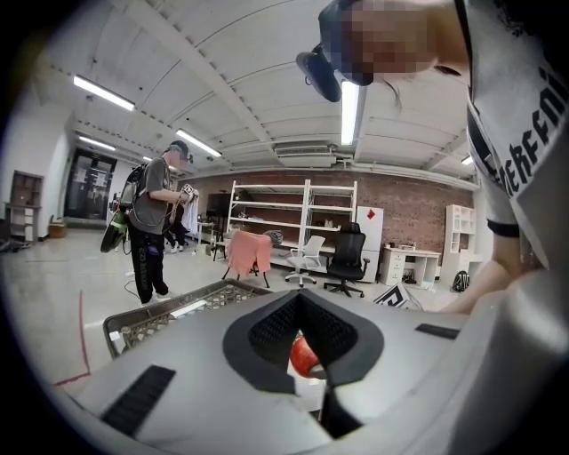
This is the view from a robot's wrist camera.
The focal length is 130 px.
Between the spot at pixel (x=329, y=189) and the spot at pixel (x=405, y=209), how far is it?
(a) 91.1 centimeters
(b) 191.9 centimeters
b
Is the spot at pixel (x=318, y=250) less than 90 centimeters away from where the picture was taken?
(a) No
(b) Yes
a
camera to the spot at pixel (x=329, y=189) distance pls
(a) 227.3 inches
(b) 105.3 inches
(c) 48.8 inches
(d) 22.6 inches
b
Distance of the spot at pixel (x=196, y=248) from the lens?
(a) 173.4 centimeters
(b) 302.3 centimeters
b
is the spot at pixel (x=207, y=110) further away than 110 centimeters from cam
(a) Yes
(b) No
a
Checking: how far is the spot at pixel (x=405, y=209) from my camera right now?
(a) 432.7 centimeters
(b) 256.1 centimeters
b
